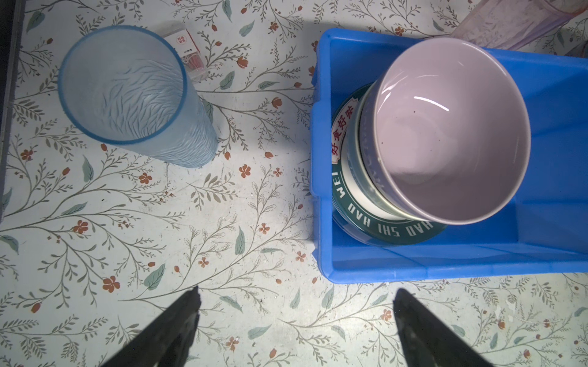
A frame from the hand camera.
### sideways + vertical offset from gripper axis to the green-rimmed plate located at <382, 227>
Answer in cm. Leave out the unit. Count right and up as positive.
+11.2, -7.3

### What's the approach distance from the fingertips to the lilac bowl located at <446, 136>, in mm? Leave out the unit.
163

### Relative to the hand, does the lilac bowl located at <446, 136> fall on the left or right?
right

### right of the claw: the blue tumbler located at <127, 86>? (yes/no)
no

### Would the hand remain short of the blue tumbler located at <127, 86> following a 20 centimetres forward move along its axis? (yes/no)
no

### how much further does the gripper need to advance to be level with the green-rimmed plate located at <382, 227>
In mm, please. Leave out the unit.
146

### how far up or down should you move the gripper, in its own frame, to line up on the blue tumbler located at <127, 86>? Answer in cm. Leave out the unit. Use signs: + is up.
+7.8

